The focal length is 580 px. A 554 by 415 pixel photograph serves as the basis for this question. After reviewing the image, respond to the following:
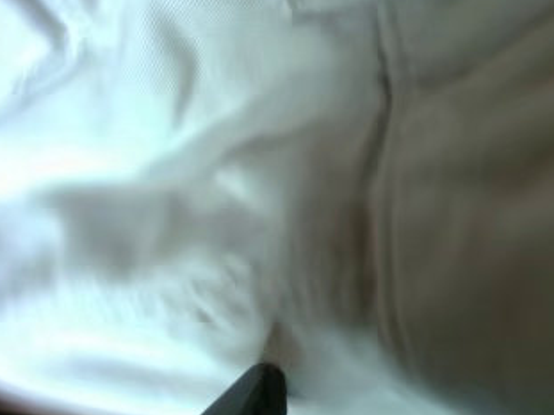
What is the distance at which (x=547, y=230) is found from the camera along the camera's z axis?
11.4 cm

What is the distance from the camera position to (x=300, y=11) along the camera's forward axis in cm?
13.2

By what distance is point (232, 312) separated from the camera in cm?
18.0

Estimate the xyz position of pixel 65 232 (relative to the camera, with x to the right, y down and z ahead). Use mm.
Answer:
(-71, 8, 212)

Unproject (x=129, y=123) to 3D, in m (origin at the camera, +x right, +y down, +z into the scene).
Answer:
(-0.041, -0.024, 0.172)

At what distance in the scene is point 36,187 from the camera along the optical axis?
0.687 feet

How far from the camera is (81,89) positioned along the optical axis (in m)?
0.175

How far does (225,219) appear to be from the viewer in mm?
173

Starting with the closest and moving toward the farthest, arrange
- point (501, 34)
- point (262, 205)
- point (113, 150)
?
point (501, 34) < point (262, 205) < point (113, 150)

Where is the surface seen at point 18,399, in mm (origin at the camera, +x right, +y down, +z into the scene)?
(-143, 109, 359)

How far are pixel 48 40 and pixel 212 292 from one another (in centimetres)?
8.6

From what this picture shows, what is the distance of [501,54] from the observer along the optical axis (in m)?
0.117

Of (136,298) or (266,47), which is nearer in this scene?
(266,47)

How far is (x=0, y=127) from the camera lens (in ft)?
0.660

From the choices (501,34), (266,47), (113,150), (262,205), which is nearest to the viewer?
(501,34)

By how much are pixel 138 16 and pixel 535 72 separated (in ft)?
0.321

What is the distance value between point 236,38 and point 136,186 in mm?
65

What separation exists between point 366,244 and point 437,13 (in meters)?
0.058

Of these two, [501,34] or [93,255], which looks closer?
[501,34]

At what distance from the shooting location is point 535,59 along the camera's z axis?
0.112 metres

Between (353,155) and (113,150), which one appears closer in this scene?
(353,155)

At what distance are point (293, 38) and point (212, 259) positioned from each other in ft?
0.243
